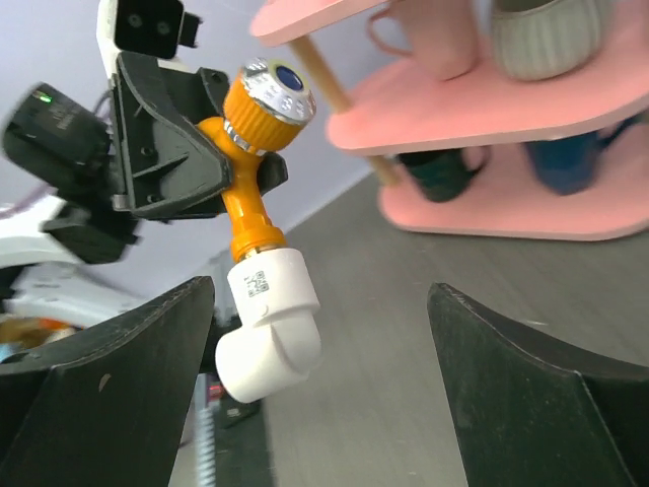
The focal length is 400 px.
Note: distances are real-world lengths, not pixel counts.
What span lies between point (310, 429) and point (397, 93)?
0.45m

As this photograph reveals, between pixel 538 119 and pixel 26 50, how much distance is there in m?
0.68

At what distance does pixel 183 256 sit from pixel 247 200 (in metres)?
0.73

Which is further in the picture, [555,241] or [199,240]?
[199,240]

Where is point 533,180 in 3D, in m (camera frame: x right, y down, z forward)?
(0.276, -0.083, 0.523)

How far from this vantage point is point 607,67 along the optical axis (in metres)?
0.35

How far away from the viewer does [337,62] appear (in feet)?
2.27

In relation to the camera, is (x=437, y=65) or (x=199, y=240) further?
(x=199, y=240)

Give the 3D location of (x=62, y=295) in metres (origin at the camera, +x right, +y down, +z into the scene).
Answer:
(-0.331, 0.066, 0.494)

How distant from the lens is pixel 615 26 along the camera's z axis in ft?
1.20

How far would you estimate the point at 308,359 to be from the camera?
17.2 cm

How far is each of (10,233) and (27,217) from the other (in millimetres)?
26

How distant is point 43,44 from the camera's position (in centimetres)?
56.8

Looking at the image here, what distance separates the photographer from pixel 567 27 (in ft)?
1.08

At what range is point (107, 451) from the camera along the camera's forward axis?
0.264 feet

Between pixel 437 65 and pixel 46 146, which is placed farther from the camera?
pixel 437 65

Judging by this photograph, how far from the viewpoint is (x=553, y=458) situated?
0.07 metres

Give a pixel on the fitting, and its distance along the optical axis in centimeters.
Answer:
[269, 330], 16.7 centimeters
